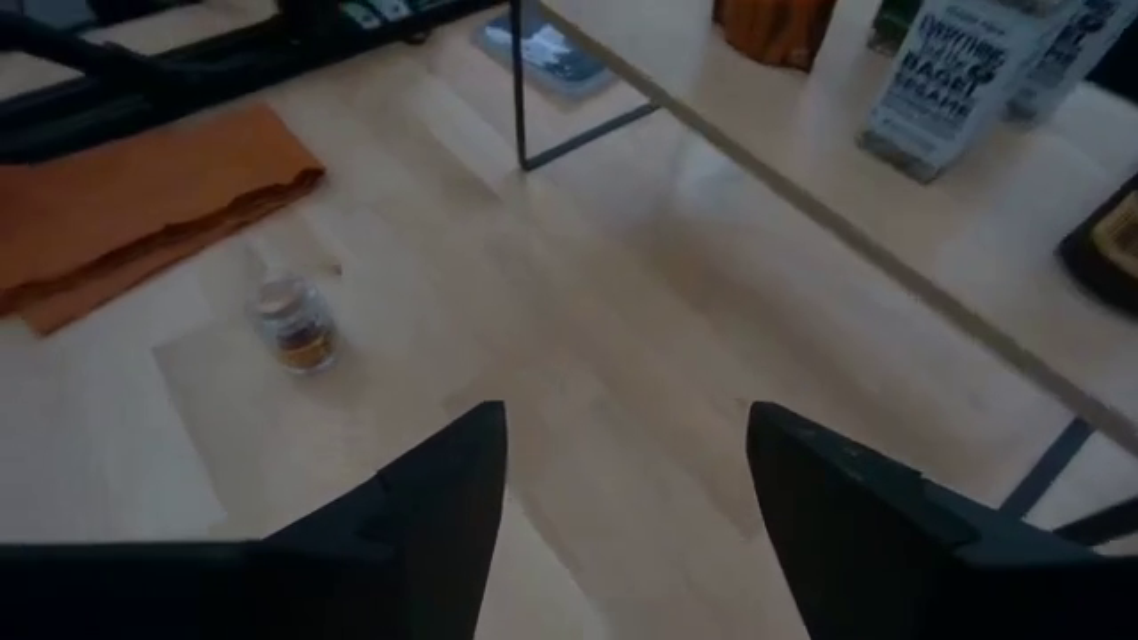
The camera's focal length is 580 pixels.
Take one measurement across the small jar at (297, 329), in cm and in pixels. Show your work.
Real size ≈ 6.1 cm
Edges: (277, 279), (313, 370)
Apparent size = sqrt((313 - 277)^2 + (370 - 279)^2) = 98 px
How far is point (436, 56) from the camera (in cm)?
56.4
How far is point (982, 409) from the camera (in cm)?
36.3
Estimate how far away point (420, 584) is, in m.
0.06
